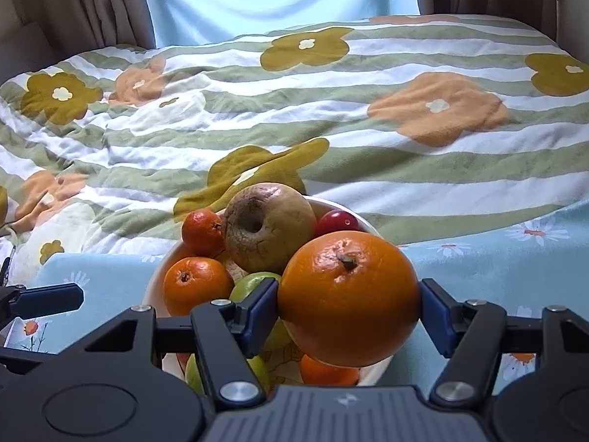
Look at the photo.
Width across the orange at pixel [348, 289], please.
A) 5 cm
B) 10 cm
A) 5 cm
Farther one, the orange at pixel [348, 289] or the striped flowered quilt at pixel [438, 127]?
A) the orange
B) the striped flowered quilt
B) the striped flowered quilt
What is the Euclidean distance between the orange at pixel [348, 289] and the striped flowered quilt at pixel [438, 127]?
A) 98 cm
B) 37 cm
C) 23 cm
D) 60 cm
D) 60 cm
